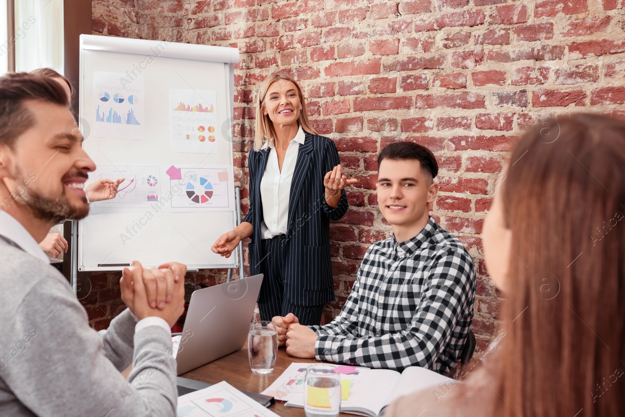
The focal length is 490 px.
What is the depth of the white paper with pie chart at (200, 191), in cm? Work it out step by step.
Endpoints: (169, 189), (233, 189)
Real size ≈ 34.7 cm
Apparent size = 233 − 169 = 64 px
Distance from the camera = focal length × real size ÷ apparent size = 490 × 34.7 ÷ 64 = 265.7 cm
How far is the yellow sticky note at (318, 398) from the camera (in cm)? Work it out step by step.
Endpoints: (306, 397), (329, 397)
Real size ≈ 4.4 cm
Apparent size = 329 − 306 = 23 px
Distance from the camera = focal length × real size ÷ apparent size = 490 × 4.4 ÷ 23 = 93.7 cm
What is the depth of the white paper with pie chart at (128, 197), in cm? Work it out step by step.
Endpoints: (88, 182), (160, 182)
Real size ≈ 37.8 cm
Apparent size = 160 − 88 = 72 px
Distance from the camera = focal length × real size ÷ apparent size = 490 × 37.8 ÷ 72 = 257.2 cm
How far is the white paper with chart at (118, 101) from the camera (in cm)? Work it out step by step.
Endpoints: (117, 72), (117, 138)
Real size ≈ 34.5 cm
Apparent size = 138 − 72 = 66 px
Distance from the camera = focal length × real size ÷ apparent size = 490 × 34.5 ÷ 66 = 256.1 cm
